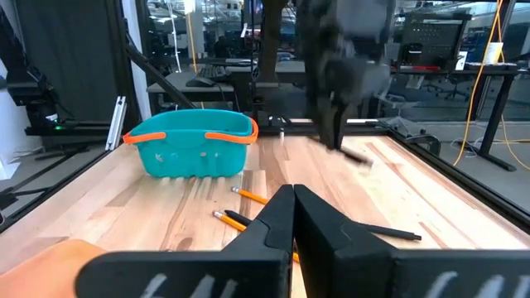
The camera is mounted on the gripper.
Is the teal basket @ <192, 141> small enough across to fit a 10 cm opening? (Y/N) N.
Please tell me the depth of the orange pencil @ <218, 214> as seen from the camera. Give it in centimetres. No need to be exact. It's about 40 cm away.
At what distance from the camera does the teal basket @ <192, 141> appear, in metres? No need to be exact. Around 0.46 m.
